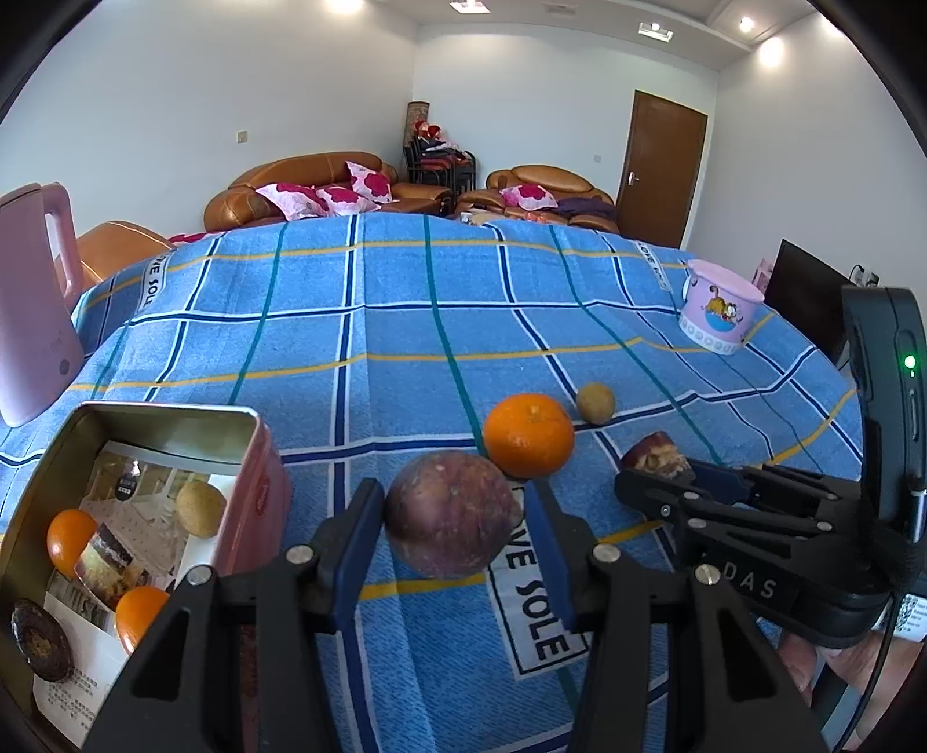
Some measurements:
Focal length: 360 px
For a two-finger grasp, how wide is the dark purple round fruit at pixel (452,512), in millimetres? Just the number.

44

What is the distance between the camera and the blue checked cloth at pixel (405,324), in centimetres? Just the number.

28.2

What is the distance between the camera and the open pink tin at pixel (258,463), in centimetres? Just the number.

12.1

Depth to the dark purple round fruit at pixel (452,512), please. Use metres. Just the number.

0.105

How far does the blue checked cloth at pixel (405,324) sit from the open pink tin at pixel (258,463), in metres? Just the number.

0.185

